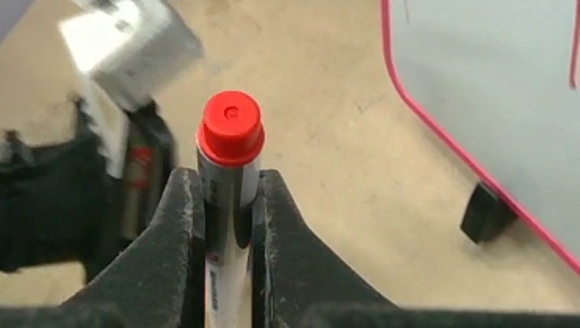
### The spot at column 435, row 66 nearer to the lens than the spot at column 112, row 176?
no

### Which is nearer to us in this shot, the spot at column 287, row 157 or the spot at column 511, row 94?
the spot at column 511, row 94

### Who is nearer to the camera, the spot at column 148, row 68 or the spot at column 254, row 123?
the spot at column 254, row 123

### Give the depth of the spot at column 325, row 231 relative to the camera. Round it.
around 40 cm

